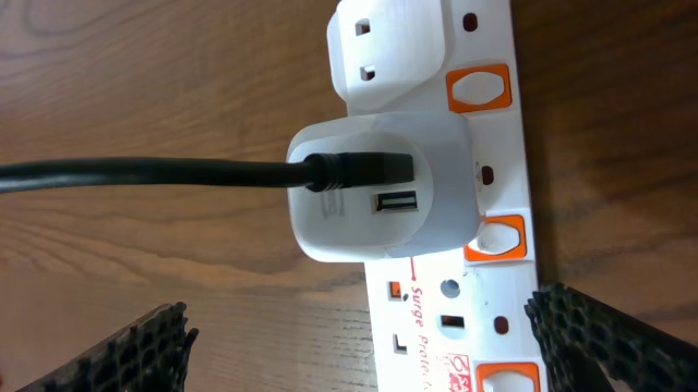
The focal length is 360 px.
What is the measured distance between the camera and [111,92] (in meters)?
0.275

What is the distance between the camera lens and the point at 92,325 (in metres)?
0.319

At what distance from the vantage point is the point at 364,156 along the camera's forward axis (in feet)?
0.268

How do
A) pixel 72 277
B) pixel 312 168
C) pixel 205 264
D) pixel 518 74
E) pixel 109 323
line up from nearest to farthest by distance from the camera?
pixel 312 168 → pixel 518 74 → pixel 205 264 → pixel 109 323 → pixel 72 277

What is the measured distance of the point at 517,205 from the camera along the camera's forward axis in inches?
4.90

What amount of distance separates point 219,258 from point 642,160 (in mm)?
222

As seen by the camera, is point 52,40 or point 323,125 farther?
point 52,40

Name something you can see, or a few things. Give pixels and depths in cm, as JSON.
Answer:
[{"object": "adapter", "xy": [371, 201], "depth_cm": 11.0}, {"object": "orange switch", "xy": [496, 236], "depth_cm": 12.6}, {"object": "socket", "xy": [437, 326], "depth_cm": 13.6}]

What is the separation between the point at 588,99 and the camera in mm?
129

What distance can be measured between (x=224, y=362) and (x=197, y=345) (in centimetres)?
2.6

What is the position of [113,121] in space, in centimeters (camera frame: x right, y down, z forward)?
(-18.3, -5.8, 27.7)

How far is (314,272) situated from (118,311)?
210mm

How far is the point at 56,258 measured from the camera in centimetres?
34.3

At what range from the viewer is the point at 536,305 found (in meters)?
0.091

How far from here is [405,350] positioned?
0.471 ft

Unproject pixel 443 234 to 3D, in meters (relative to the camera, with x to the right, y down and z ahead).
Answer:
(0.029, 0.012, 0.104)

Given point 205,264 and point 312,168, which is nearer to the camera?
point 312,168

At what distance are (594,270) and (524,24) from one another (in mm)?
98
